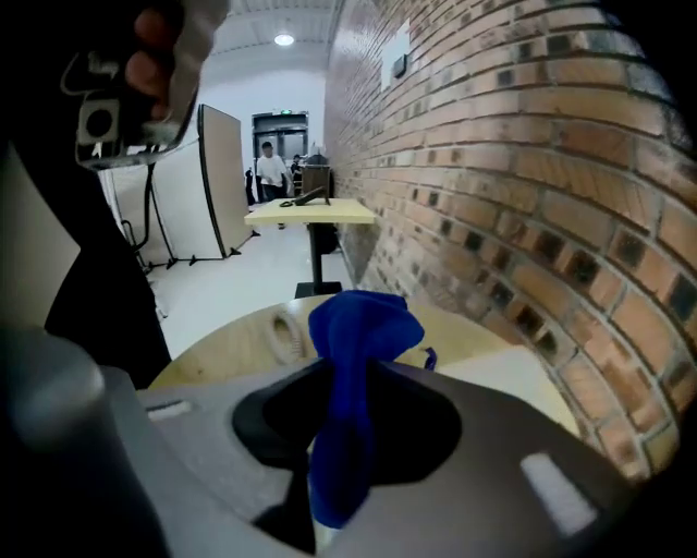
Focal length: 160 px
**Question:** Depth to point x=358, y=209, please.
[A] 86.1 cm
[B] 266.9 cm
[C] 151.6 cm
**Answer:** A

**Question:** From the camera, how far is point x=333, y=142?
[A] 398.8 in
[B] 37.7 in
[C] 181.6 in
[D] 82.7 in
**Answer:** D

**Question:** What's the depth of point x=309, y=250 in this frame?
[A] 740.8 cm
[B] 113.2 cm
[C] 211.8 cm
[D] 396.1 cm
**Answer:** C

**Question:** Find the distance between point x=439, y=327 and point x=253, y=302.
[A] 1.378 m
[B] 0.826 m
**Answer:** A

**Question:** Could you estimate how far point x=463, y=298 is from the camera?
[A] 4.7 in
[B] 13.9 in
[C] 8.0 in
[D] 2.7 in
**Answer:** B

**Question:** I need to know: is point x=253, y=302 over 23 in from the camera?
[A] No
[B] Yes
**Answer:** B

